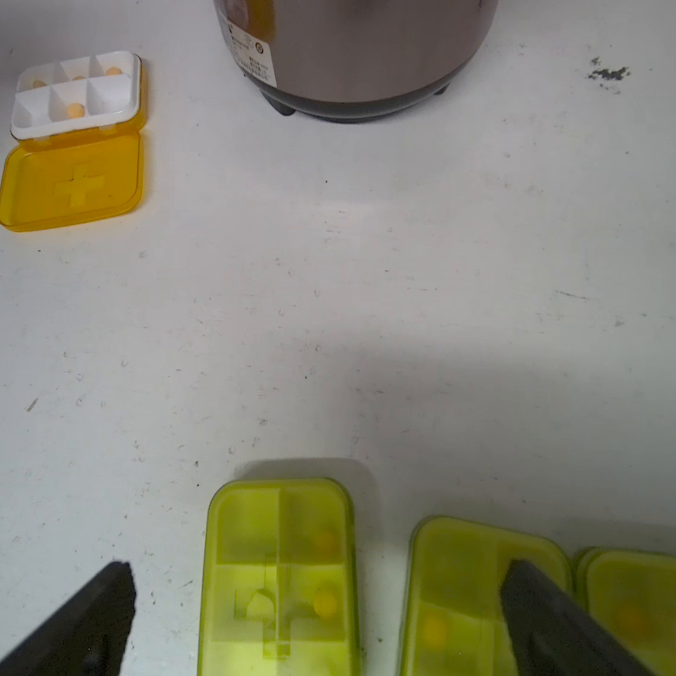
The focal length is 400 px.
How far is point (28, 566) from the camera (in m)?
0.206
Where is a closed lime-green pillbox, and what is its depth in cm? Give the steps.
Pixel: (280, 594)
Edge pixels: (201, 597), (356, 597)
Size in the image = 356 - 201 = 155 px
Actual size ≈ 6.9 cm
Depth = focal length × actual size / size in the image = 400 × 6.9 / 155 = 17.8 cm
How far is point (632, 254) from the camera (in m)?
0.241
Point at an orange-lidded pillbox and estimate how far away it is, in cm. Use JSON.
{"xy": [75, 143], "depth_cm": 29.4}
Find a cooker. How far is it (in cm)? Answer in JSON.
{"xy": [356, 56], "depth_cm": 21.9}
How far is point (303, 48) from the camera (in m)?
0.221
